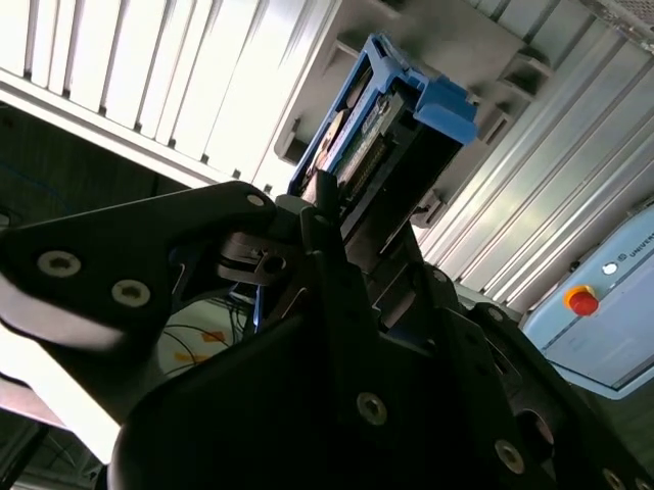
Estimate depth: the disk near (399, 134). Approximately 5.1 in
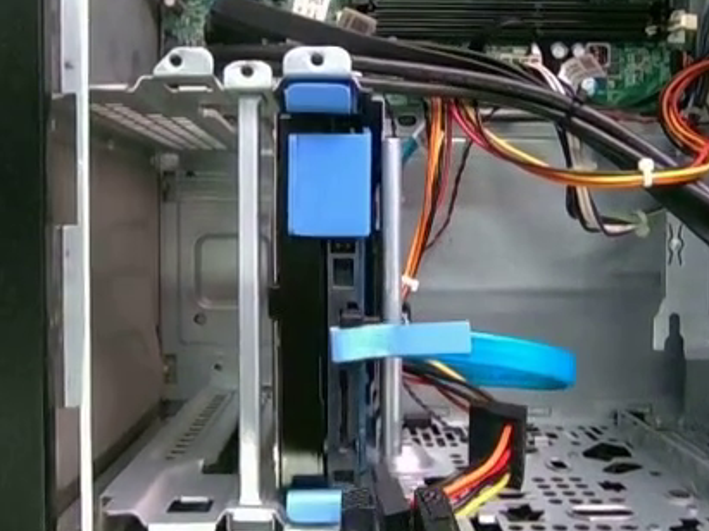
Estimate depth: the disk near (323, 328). Approximately 7.2 in
